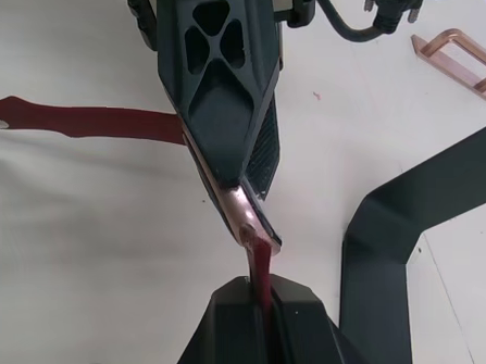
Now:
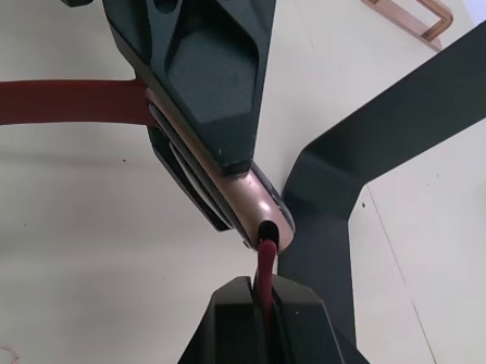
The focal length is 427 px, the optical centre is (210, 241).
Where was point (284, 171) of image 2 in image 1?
[346, 214]
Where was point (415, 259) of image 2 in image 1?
[470, 306]
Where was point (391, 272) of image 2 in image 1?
[446, 317]
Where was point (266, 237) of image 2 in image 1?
moved
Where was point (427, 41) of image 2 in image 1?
[480, 92]
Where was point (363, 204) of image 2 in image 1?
[419, 249]
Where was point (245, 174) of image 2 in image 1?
moved
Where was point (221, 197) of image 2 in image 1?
moved
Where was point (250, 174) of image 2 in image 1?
moved
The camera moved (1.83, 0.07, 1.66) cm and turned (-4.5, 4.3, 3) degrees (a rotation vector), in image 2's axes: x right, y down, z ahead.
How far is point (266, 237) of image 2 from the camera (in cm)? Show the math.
In image 1: it moved, so can't triangulate
Depth by eye ≈ 8.2 cm
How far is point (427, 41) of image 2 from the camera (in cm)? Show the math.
In image 1: (480, 92)
Lens distortion: small
With the camera's turn undone = (480, 92) rotated by (4.5, -4.3, -3) degrees = (436, 47)
Parallax in x = 436 - 427 = 9 px, too small to triangulate
Depth by eye ≈ 45.7 cm
